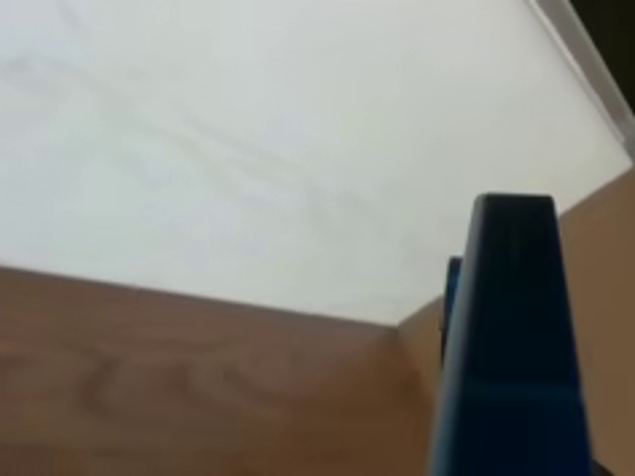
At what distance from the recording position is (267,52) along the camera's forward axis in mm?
508

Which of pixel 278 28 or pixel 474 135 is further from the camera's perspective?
pixel 474 135

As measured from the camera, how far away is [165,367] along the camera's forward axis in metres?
0.665

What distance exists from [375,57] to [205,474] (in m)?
0.307

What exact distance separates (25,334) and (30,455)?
0.085m

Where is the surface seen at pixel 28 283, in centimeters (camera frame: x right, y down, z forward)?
(-17.9, 3.0, 60.3)

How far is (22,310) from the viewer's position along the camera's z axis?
58.2cm

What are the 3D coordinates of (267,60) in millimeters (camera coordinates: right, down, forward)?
(-26, -101, 516)

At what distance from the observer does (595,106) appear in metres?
0.774

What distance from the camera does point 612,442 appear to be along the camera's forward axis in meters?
0.905

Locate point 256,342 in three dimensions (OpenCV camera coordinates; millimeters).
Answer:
(-49, 93, 800)

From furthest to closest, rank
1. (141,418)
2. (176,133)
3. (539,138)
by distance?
(539,138) > (141,418) > (176,133)

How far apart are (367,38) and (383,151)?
15.0cm

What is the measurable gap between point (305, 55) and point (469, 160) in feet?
0.909

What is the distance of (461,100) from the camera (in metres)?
0.658

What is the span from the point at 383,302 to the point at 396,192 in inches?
10.61

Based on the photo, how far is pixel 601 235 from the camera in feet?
3.173

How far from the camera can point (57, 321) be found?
23.69 inches

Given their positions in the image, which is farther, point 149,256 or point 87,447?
point 149,256

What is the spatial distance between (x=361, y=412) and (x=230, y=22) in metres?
0.509

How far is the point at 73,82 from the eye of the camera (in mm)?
466

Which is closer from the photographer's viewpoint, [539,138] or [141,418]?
[141,418]

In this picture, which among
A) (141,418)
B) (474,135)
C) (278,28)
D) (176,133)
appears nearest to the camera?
(278,28)
